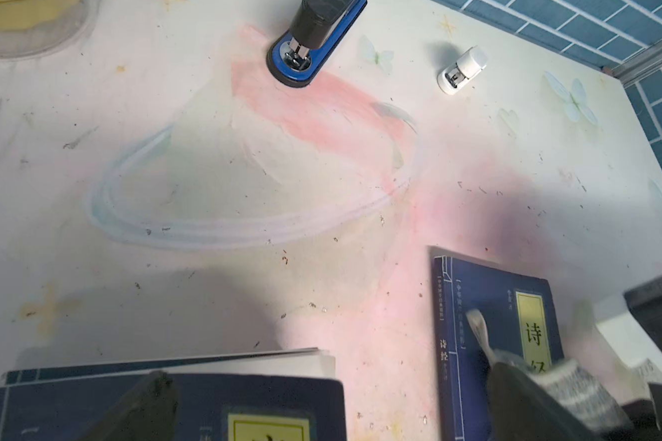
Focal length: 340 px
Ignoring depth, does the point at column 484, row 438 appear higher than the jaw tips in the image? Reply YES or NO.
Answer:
NO.
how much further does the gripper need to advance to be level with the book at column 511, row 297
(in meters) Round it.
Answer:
0.15 meters.
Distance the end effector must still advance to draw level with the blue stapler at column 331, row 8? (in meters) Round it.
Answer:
0.21 meters.
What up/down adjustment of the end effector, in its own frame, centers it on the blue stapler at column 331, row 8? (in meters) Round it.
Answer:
0.08 meters up.
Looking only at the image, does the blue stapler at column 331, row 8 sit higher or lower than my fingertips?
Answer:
Higher.
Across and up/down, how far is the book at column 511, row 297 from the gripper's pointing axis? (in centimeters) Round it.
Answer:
15 centimeters right, 12 centimeters down.
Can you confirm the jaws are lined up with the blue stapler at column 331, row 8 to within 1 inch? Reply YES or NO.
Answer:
NO.
